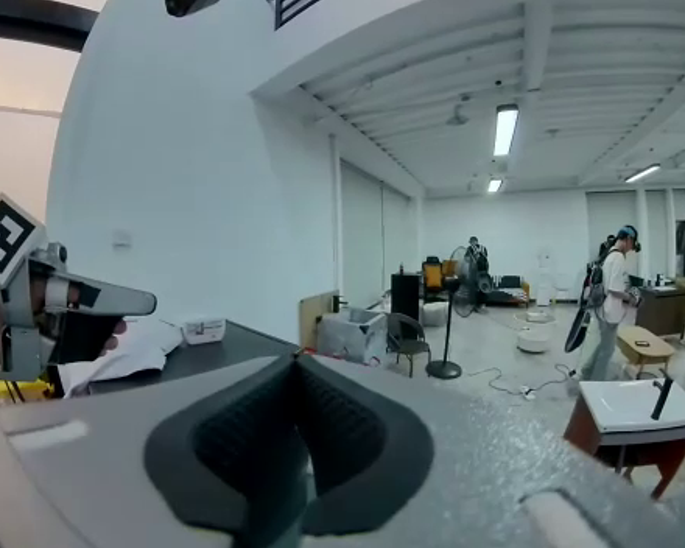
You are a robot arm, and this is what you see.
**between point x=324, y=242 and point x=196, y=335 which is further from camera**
Point x=324, y=242 is further away.

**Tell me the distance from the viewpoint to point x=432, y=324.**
The camera is 4.00 m from point x=432, y=324.

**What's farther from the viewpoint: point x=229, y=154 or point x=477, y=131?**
Point x=477, y=131 is further away.

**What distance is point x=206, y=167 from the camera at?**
That's 1.13 m.

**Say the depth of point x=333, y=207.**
It's roughly 2.33 m from the lens.

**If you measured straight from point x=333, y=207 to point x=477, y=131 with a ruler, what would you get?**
Roughly 2.11 m in a straight line.

